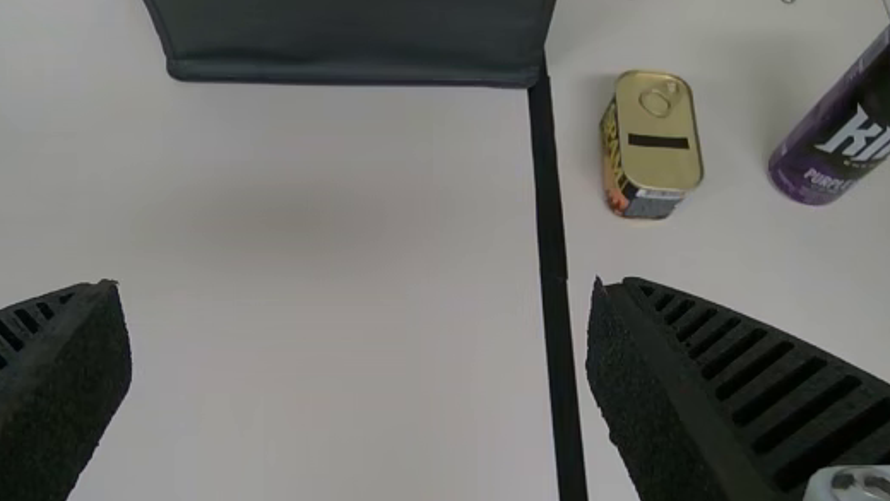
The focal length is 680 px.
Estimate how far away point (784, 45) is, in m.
0.572
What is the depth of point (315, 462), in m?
0.419
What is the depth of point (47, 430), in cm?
8.6
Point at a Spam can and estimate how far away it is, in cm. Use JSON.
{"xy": [647, 127], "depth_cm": 47.5}
